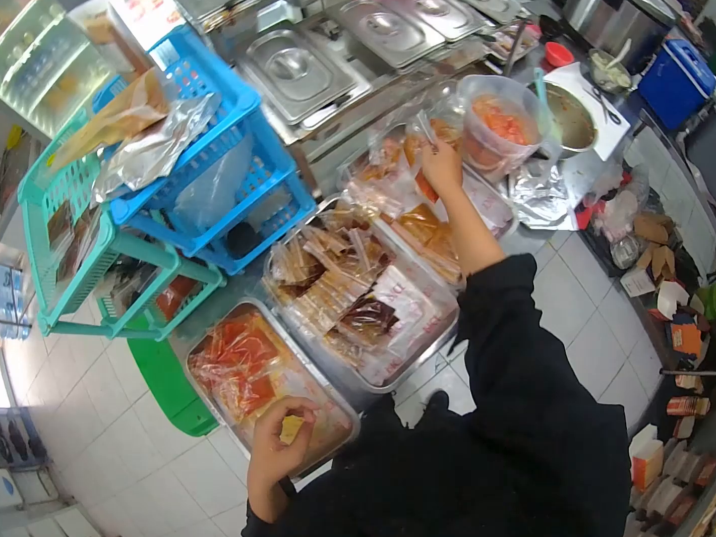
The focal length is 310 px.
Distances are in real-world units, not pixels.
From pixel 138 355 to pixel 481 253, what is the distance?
92.9 cm

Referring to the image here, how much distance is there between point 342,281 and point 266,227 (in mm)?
204

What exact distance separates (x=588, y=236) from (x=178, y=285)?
67.48 inches

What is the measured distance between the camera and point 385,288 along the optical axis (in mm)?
540

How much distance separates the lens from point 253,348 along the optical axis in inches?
20.43

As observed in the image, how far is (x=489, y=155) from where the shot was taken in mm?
458

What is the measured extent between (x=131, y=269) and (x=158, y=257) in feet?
0.421

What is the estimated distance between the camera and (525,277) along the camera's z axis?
0.354 metres

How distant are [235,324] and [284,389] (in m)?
0.145

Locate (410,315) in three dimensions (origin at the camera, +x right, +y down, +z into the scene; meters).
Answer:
(0.090, 0.081, 0.521)

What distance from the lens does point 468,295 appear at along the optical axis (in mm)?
362

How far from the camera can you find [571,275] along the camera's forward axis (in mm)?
1337

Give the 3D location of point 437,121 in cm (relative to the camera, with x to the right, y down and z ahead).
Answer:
(17.2, -31.5, 60.1)

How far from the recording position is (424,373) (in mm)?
1279

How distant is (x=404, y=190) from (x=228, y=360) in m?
0.457

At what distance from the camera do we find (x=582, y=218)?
1223 millimetres

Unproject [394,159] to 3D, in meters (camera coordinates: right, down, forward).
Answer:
(0.070, -0.208, 0.567)

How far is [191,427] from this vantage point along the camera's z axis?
27.02 inches
